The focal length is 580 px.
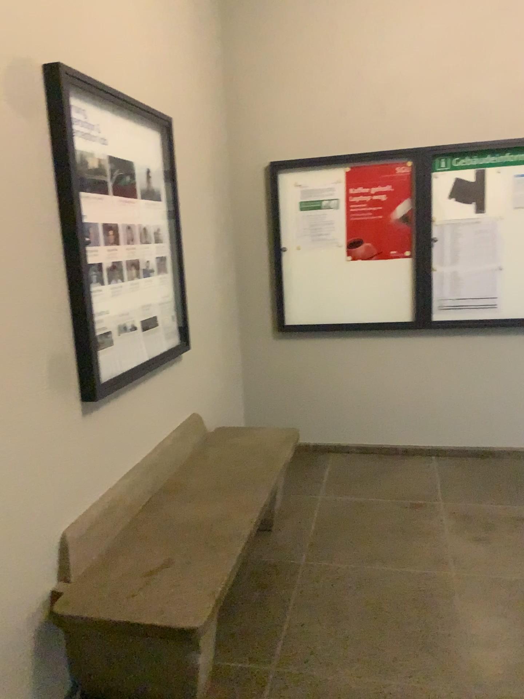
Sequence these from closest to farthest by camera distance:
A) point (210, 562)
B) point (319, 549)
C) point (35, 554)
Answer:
1. point (35, 554)
2. point (210, 562)
3. point (319, 549)

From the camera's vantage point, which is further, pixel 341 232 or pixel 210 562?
pixel 341 232

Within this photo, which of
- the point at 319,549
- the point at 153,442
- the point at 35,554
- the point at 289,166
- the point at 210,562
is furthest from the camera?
the point at 289,166

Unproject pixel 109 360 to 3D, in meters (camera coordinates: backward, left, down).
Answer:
(-2.21, 0.58, 0.07)

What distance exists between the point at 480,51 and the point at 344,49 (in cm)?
81

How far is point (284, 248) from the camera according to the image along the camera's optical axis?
12.8 ft

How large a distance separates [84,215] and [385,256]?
2247 mm

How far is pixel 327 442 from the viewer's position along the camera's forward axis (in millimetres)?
4086

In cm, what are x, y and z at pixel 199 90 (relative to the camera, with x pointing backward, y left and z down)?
(-323, 34, -141)

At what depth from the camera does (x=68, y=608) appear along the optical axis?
1.77 meters

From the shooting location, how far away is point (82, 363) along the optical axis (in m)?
2.01

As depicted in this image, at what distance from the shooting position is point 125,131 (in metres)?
2.35

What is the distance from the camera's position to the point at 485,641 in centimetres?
213

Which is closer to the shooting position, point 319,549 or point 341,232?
point 319,549

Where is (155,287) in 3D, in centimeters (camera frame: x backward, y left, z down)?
(-264, 48, -25)

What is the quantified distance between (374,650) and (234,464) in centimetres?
100

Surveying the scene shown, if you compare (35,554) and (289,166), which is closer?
(35,554)

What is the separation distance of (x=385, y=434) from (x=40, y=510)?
2679 mm

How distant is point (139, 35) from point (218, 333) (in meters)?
1.72

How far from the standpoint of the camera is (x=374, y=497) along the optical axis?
3.33 meters

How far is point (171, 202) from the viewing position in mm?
2803

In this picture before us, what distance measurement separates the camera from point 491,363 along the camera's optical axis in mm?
3725

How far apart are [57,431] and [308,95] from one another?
278 centimetres
